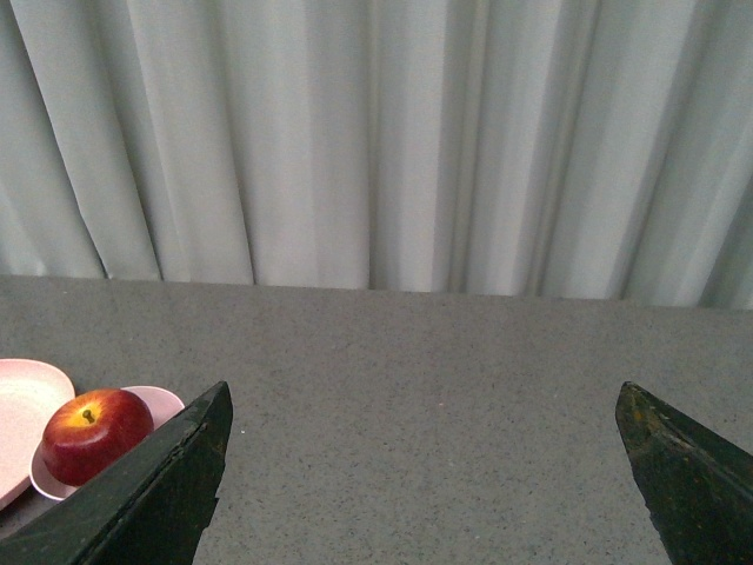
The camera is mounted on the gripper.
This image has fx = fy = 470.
The lateral shift required before the jaws line up with the apple near (x=98, y=426) is 8.8 inches to the left.
The remaining forward travel before the fingers are even with the apple near (x=98, y=426) is 7.1 inches.
The up/down move of the end effector in its own frame that lines it up with the apple near (x=98, y=426) is 7.9 inches down.
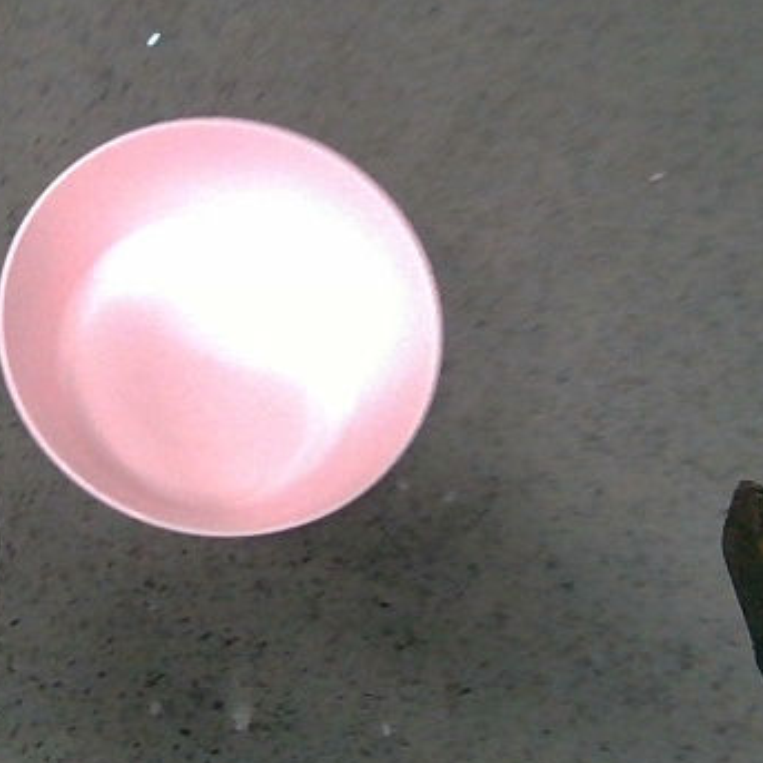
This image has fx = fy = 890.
The lateral shift required before the jaws line up with the bowl near (x=219, y=328) is 1.0 inches to the left.
The remaining forward travel before the fingers are even with the bowl near (x=219, y=328) is 6.6 inches.
